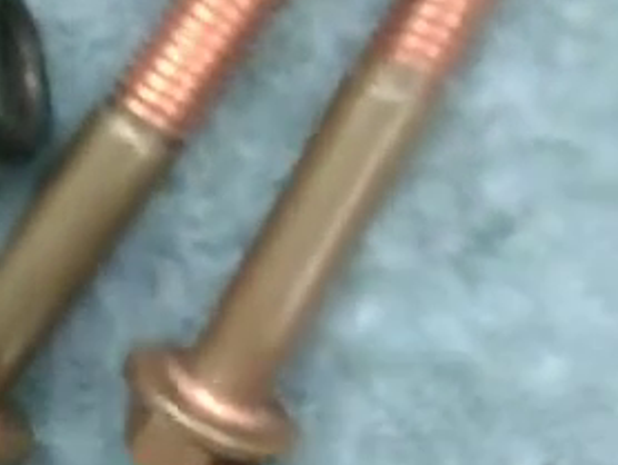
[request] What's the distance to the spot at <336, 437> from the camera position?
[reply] 4.6 inches
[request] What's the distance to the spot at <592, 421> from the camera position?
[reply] 4.6 inches
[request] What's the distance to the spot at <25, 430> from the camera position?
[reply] 4.4 inches
